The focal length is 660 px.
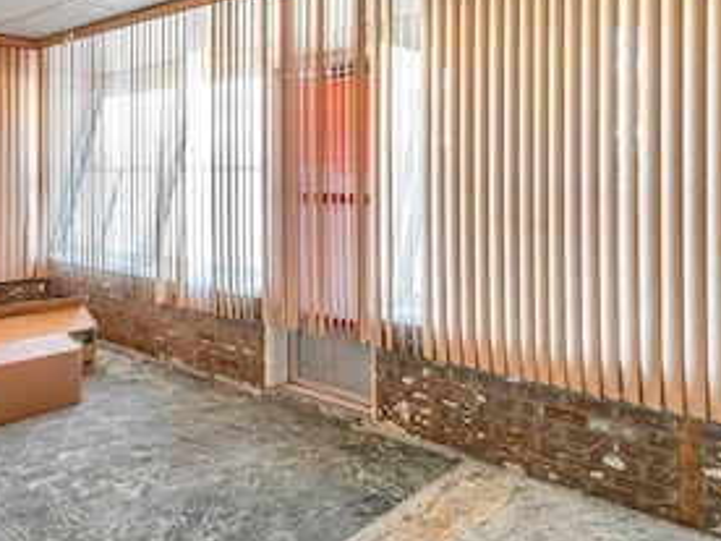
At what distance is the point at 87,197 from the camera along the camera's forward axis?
544 centimetres

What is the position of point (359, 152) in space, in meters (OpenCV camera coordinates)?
(-0.02, -0.68, 3.68)

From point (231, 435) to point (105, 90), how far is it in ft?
10.1

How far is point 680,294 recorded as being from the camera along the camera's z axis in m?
2.83

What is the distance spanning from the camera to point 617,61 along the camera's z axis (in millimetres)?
2824

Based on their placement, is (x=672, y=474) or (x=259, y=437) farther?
(x=259, y=437)

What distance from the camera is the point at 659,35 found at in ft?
8.91

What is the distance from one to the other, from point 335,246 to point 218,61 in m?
1.59

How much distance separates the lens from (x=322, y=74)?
3.77m

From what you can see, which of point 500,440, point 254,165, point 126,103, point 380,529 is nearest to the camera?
point 380,529

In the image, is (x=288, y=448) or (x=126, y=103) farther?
(x=126, y=103)

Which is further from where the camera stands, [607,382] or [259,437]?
[259,437]

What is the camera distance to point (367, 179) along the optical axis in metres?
3.68

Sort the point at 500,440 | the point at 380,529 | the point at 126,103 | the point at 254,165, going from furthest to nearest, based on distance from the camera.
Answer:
the point at 126,103 → the point at 254,165 → the point at 500,440 → the point at 380,529

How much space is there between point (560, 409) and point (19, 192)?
191 inches

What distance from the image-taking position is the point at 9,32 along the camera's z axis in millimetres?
5246

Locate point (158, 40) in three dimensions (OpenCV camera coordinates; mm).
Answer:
(-1556, -1763, 4703)

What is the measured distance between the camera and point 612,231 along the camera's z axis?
2.95 meters

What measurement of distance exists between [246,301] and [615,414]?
2.26 m

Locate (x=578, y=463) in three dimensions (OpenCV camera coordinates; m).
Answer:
(0.95, 0.82, 3.24)

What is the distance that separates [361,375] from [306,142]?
1.47m

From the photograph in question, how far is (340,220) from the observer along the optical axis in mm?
3822

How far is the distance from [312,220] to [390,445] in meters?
1.30
